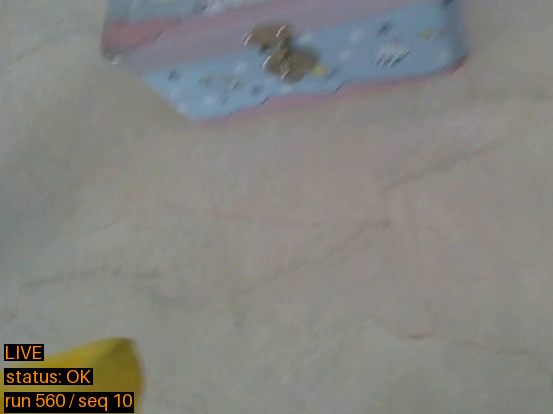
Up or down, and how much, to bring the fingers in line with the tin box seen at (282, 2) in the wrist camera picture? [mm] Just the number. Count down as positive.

-53

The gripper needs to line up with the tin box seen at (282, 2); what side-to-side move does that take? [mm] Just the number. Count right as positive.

-28

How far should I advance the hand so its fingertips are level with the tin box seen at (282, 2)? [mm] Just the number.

146

